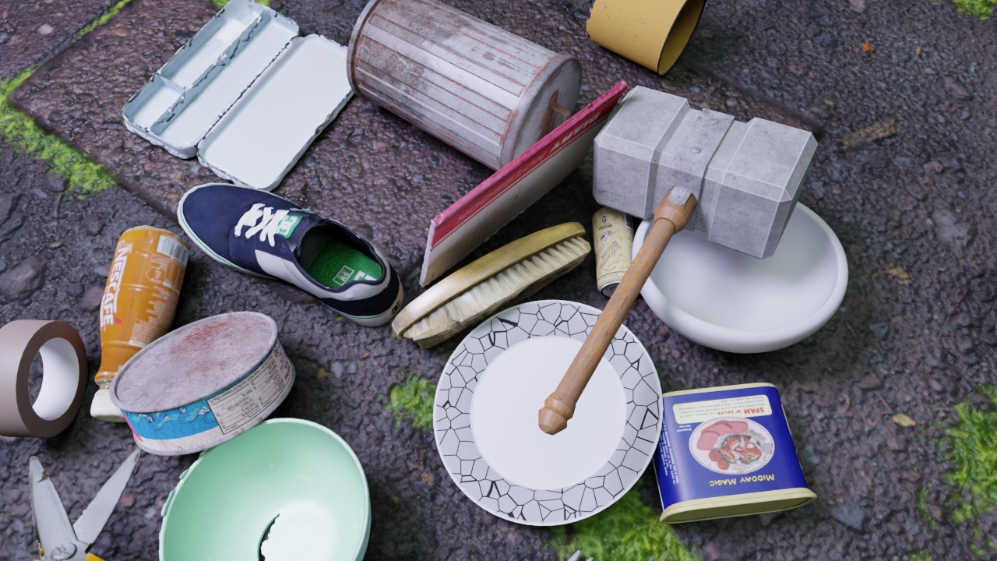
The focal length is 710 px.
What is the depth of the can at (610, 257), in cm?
66.4
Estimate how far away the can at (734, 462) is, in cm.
57.2
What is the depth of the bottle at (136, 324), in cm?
61.7
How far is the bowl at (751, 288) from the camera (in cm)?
63.0
